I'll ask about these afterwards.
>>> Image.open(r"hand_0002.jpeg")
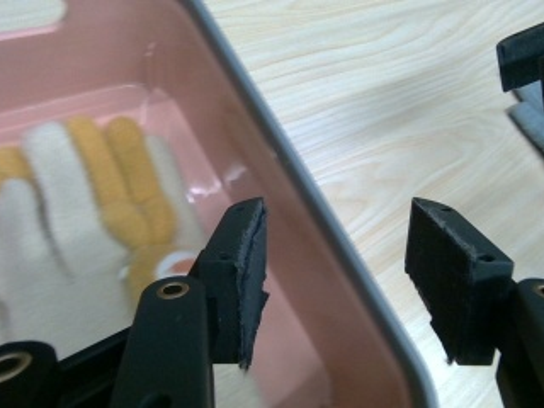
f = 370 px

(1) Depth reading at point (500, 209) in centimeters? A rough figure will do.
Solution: 30
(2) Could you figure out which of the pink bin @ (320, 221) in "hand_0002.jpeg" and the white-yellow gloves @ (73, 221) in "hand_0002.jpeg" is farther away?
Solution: white-yellow gloves
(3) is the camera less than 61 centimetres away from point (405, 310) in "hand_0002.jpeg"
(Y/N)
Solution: Y
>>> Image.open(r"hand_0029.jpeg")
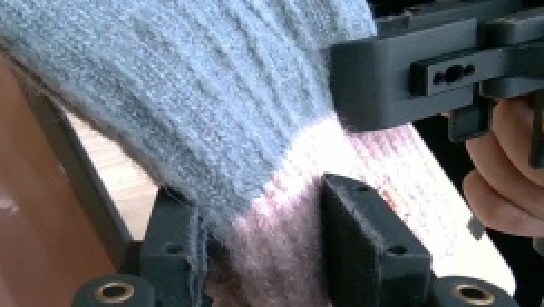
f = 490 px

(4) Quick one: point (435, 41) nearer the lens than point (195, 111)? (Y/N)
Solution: N
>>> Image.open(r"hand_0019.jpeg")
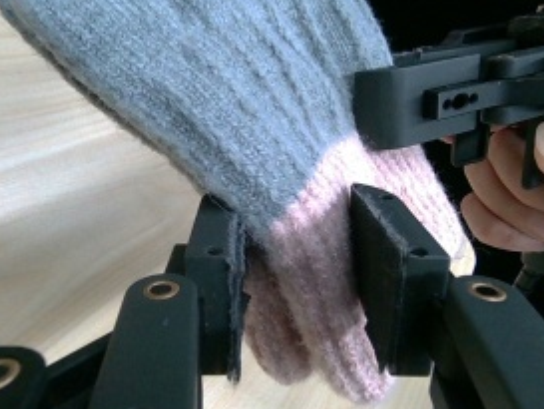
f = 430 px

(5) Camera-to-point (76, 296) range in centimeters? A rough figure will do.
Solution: 20
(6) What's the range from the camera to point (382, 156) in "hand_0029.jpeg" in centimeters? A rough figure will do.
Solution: 14
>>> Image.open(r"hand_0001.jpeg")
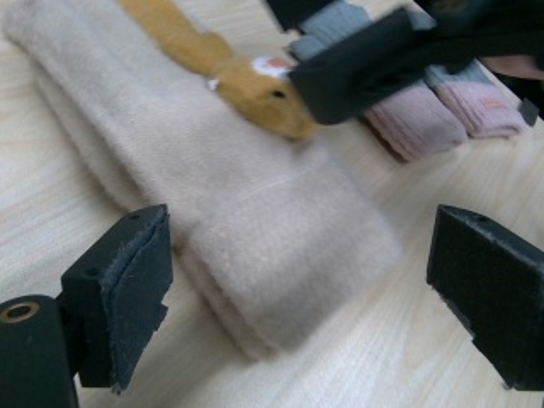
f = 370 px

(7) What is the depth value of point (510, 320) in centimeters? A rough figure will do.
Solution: 7
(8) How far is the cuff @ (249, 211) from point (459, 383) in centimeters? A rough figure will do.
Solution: 13
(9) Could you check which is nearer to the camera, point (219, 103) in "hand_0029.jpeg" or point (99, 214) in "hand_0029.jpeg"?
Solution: point (219, 103) in "hand_0029.jpeg"
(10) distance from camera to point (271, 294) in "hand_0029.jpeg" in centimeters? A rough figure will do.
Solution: 9
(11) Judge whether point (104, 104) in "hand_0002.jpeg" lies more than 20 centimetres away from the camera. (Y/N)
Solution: Y
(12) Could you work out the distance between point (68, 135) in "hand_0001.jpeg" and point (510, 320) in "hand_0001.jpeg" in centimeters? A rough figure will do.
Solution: 16
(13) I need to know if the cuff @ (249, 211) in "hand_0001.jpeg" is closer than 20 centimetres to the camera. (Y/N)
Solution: Y
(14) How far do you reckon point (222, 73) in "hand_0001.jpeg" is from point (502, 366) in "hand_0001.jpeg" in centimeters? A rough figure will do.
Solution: 13
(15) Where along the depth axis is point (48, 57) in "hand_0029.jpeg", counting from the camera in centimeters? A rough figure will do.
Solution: 7
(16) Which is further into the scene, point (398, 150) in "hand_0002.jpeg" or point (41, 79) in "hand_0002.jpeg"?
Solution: point (398, 150) in "hand_0002.jpeg"
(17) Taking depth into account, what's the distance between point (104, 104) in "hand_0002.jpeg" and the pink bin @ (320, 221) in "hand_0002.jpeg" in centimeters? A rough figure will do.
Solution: 17
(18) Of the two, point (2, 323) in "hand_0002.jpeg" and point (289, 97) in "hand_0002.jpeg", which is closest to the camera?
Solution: point (2, 323) in "hand_0002.jpeg"
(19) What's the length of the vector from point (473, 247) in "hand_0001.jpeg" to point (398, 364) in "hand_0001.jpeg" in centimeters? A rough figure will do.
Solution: 10
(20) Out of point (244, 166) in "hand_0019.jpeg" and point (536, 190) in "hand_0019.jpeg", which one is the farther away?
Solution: point (536, 190) in "hand_0019.jpeg"
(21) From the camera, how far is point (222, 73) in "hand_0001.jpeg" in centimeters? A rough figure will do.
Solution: 14
